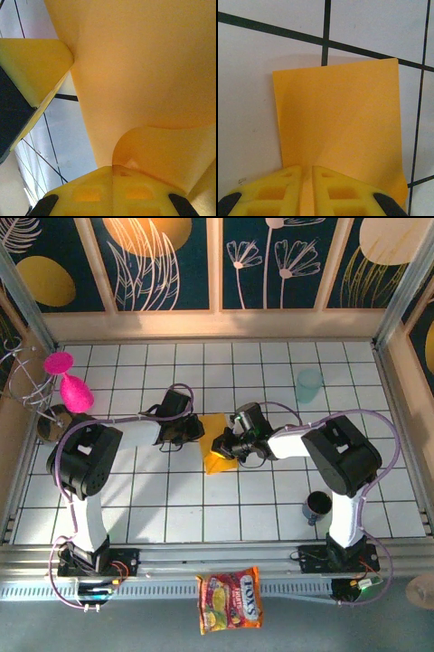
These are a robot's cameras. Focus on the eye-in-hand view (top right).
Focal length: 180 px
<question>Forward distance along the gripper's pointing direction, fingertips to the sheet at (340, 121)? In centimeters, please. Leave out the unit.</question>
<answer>2.0</answer>
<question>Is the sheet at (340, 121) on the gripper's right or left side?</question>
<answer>right</answer>
